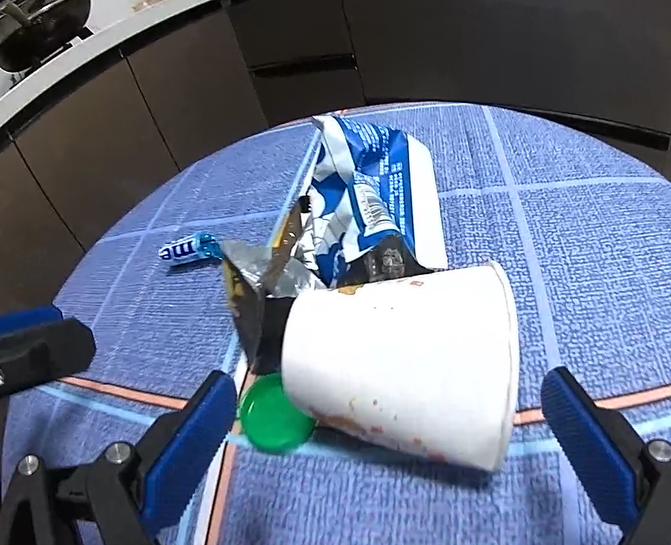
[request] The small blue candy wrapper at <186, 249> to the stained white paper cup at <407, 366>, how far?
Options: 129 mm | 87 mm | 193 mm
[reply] 193 mm
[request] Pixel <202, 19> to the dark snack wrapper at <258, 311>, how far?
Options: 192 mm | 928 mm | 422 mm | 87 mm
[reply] 928 mm
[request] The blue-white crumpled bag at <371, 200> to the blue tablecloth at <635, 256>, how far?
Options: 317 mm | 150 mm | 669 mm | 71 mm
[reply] 150 mm
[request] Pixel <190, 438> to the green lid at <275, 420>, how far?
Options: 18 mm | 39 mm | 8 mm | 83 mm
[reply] 83 mm
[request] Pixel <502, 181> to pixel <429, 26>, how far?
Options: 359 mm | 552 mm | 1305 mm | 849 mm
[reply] 552 mm
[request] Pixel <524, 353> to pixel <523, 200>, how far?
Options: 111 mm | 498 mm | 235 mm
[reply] 111 mm
